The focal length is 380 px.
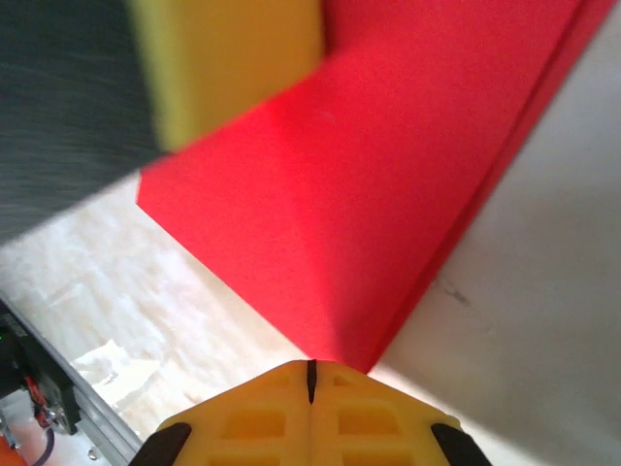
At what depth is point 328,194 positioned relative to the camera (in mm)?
91

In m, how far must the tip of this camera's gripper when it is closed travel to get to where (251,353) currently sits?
0.05

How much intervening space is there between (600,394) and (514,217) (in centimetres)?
3.6

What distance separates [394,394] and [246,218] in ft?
0.21

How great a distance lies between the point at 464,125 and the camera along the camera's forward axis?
6.9 cm

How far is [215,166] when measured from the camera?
0.367ft

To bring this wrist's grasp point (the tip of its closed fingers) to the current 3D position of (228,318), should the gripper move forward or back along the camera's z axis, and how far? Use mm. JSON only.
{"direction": "forward", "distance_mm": 44}

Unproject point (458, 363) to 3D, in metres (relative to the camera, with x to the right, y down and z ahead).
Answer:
(0.033, 0.029, 0.086)

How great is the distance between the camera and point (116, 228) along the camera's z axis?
0.17 metres

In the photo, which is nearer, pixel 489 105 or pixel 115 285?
pixel 489 105

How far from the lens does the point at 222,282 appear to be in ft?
0.43

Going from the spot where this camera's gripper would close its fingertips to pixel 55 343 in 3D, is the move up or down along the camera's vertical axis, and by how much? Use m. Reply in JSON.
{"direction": "down", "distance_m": 0.049}

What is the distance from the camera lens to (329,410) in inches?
2.68

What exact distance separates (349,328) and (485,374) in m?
0.03

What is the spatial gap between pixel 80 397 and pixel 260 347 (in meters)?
0.27

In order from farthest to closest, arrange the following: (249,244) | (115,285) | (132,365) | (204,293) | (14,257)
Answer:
(14,257) > (132,365) > (115,285) > (204,293) > (249,244)

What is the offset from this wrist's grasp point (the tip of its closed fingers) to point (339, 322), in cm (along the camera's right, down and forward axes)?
(0.7, -1.2, 0.9)

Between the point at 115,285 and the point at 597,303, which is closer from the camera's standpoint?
the point at 597,303

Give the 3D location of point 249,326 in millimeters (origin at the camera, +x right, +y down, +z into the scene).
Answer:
(-21, 31, 131)

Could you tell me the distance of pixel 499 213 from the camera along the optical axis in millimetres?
70

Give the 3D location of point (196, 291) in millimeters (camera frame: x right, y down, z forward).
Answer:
(-43, 21, 144)

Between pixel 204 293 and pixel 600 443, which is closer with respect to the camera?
pixel 600 443

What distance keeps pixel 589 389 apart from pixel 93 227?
19.6 cm

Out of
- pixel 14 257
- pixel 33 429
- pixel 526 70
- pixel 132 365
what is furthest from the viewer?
pixel 33 429

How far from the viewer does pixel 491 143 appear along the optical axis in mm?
67

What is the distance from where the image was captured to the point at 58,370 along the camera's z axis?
0.32 metres

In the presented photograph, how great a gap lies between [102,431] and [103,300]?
16.2 centimetres
